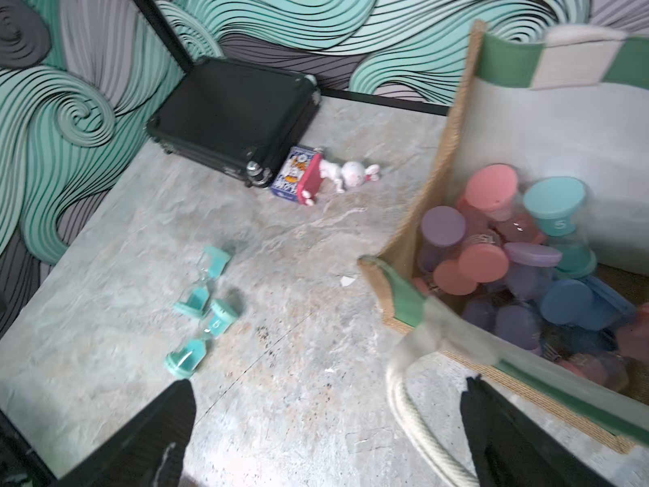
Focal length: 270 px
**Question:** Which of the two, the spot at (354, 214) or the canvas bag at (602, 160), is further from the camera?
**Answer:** the spot at (354, 214)

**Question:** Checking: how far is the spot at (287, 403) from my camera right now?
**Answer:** 35.2cm

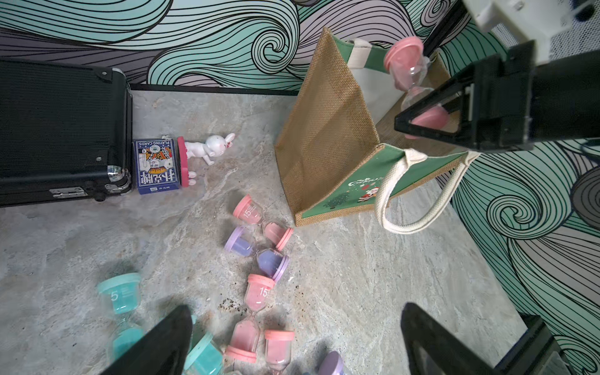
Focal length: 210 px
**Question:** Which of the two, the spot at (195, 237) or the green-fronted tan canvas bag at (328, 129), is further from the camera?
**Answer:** the spot at (195, 237)

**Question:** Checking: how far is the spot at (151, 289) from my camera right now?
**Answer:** 29.6cm

